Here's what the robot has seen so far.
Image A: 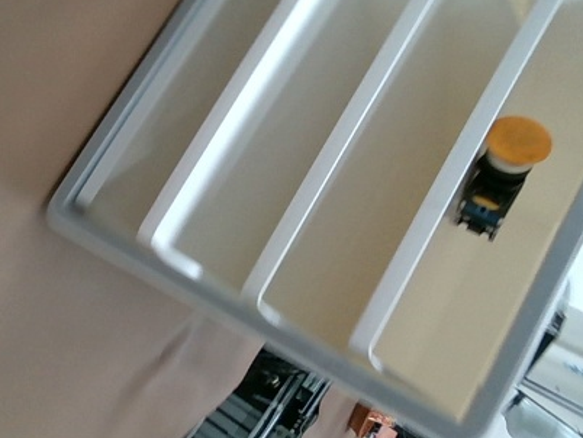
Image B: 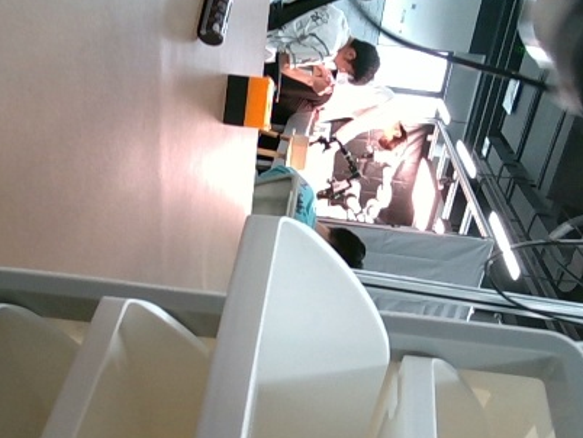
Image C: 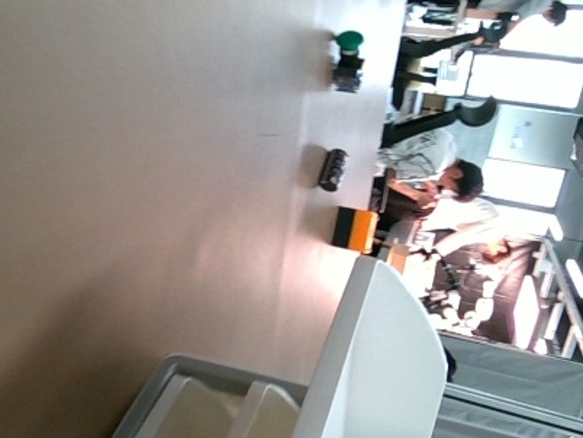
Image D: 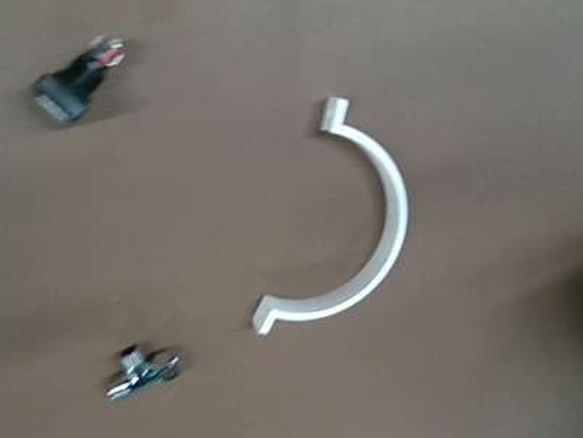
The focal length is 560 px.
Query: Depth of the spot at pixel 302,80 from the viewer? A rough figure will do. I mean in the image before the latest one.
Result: 69 centimeters
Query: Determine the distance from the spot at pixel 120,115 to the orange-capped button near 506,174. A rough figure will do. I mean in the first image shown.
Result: 25 centimeters
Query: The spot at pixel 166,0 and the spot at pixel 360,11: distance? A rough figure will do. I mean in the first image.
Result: 13 centimeters
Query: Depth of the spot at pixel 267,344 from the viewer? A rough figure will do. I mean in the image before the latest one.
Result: 77 centimeters
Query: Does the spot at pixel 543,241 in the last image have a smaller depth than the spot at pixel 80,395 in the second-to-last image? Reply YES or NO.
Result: NO
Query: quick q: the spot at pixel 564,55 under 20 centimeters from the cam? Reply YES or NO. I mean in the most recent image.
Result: NO
